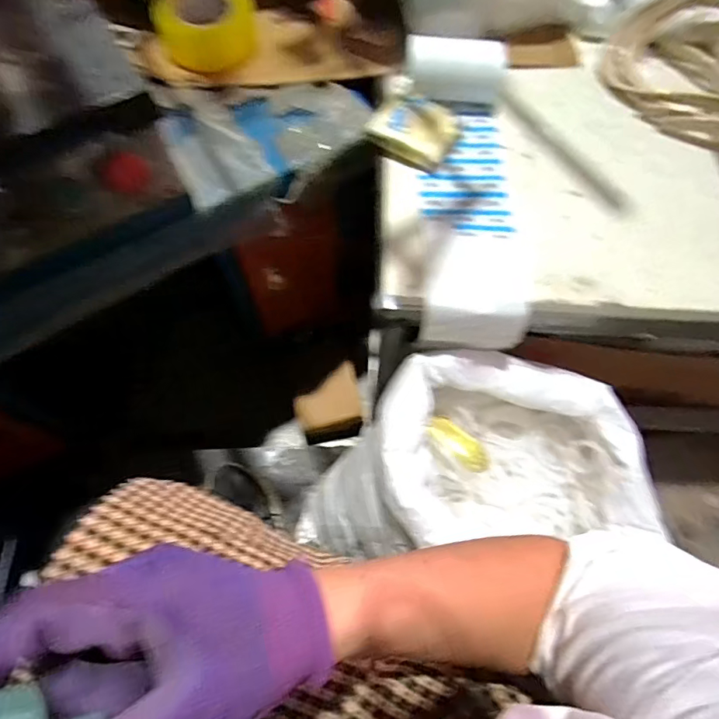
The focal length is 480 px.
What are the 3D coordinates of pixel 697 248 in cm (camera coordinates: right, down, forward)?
(39.6, -13.0, 56.5)

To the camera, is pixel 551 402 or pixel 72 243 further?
pixel 551 402

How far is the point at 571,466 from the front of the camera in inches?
25.71

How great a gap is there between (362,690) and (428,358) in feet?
1.09

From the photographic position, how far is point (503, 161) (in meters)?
0.60

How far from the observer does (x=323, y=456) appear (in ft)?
3.02

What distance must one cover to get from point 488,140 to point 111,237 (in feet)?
1.53

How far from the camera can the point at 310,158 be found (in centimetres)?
61.5

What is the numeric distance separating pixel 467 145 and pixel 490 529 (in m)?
0.48

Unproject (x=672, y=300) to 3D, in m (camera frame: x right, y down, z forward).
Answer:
(0.336, -0.064, 0.518)

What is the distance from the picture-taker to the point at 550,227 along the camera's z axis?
56.0 centimetres

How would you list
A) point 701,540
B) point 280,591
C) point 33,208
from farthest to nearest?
1. point 701,540
2. point 33,208
3. point 280,591

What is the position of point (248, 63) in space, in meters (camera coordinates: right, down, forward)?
(-0.152, -0.404, 0.658)

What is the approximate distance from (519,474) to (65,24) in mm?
706

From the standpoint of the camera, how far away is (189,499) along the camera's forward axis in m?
0.46

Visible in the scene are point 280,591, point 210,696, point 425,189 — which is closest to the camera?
point 210,696

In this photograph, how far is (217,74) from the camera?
25.60 inches

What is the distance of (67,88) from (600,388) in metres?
0.65

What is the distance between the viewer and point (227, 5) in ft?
2.09

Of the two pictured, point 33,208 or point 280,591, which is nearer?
point 280,591

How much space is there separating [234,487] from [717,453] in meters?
1.01

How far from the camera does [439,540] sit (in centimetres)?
50.9
